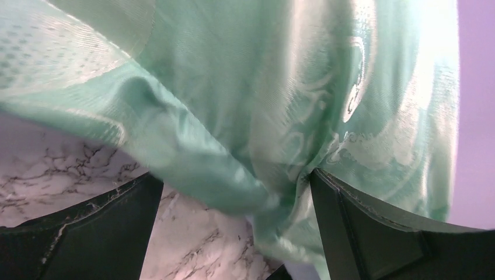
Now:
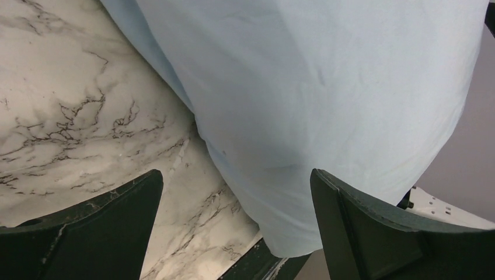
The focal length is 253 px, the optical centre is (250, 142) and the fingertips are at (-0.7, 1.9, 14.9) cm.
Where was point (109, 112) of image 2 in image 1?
[120, 157]
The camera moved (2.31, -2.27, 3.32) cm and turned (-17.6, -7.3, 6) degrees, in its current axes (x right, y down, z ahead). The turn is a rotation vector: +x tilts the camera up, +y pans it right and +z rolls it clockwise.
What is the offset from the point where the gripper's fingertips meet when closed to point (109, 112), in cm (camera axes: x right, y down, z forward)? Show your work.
Match in image 1: (120, 157)
Lens distortion: small
Corrected for the turn = (120, 157) rotated by (17.6, 7.3, -6) degrees = (154, 91)
Disparity in x = 154 - 109 = 45 px
Pixels from centre = 154 - 250 = -96 px
Depth = (focal length * move right - pixels from centre * move ahead) / disparity = (253 * 2.31 - (-96) * 3.32) / 45 = (584.43 - (-318.72)) / 45 = 903.15 / 45 = 20.1 cm
Right of the camera = (x - centre x) * depth / focal length = (109 - 250) * 20.1 / 253 = -11.2 cm
Down from the camera = (y - centre y) * depth / focal length = (112 - 142) * 20.1 / 253 = -2.4 cm
From the fingertips = (right, down, depth) - fingertips = (-11.2, -2.4, 20.1) - (-0.7, 1.9, 14.9) = (-10.5, -4.3, 5.2) cm
Between the fingers? no
